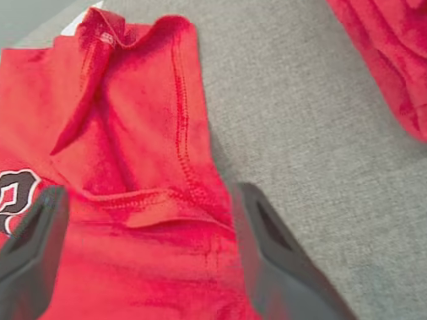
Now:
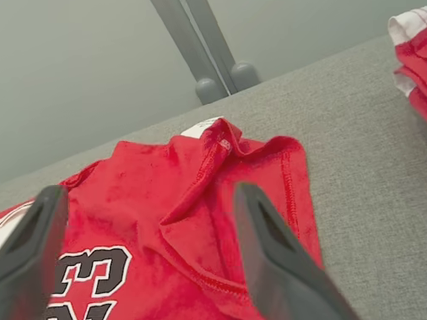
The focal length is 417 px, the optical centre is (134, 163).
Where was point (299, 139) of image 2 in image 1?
[188, 16]
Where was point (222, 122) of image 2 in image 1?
[95, 13]
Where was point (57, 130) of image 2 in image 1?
out of view
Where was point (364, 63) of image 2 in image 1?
out of view
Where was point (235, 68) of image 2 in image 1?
out of view
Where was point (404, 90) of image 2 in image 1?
out of view
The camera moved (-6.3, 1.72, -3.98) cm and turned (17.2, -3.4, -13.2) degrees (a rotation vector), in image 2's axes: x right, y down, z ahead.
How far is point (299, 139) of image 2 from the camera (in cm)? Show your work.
Same point in image 1: (188, 16)
Lens distortion: small
With the camera's turn undone = (188, 16) rotated by (-17.2, 3.4, 13.2) degrees = (227, 163)
Shift in x = 227 - 299 = -72 px
Pixels from centre = 227 - 134 = 93 px
Depth = (focal length · move right - pixels from centre · move ahead) / shift = (417 · (-6.3) - 93 · (-3.98)) / (-72) = (-2627.1 - (-370.14)) / (-72) = -2256.96 / (-72) = 31.3 cm
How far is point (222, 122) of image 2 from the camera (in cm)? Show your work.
Same point in image 1: (95, 13)
Lens distortion: small
With the camera's turn undone = (95, 13) rotated by (-17.2, 3.4, 13.2) degrees = (141, 142)
Shift in x = 141 - 222 = -81 px
Pixels from centre = 141 - 134 = 7 px
Depth = (focal length · move right - pixels from centre · move ahead) / shift = (417 · (-6.3) - 7 · (-3.98)) / (-81) = (-2627.1 - (-27.86)) / (-81) = -2599.24 / (-81) = 32.1 cm
